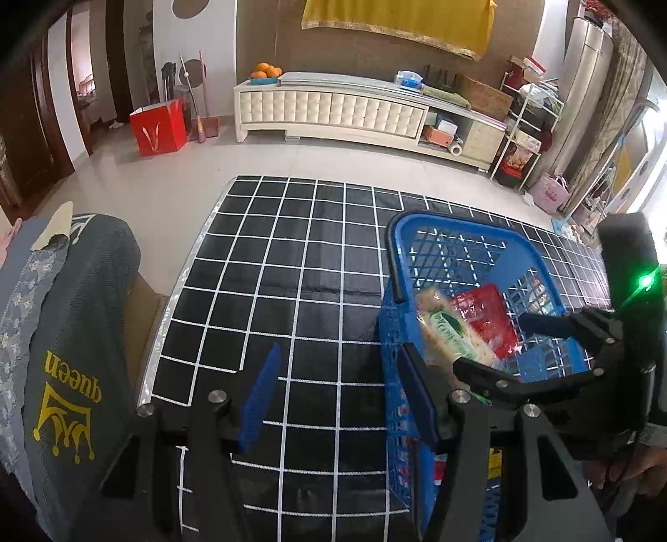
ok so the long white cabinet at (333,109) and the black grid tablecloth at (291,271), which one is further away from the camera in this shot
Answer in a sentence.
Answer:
In terms of distance to the camera, between the long white cabinet at (333,109) and the black grid tablecloth at (291,271) the larger belongs to the long white cabinet.
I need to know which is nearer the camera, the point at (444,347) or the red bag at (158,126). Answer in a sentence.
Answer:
Between the point at (444,347) and the red bag at (158,126), the one more in the foreground is the point at (444,347).
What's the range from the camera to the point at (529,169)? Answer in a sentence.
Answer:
The picture puts the point at (529,169) at a depth of 1.288 m.
